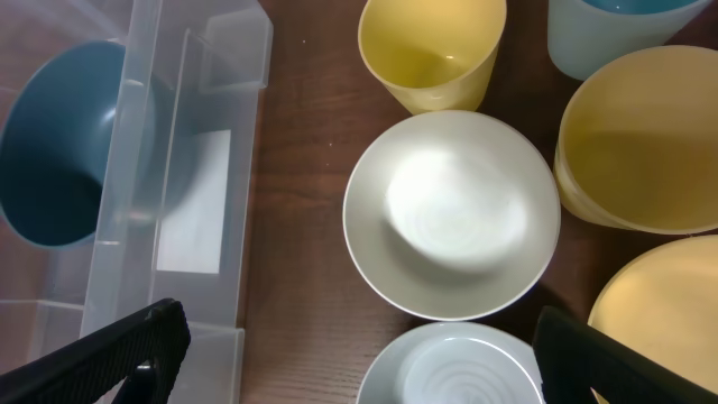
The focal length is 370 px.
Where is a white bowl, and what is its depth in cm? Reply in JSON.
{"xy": [452, 208], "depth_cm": 24.5}
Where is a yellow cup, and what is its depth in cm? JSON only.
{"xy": [427, 38], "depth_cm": 24.4}
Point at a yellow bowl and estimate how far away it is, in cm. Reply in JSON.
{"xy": [654, 310], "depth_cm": 20.0}
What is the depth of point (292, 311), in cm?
27.6
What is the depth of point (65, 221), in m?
0.307
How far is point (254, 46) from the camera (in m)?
0.318
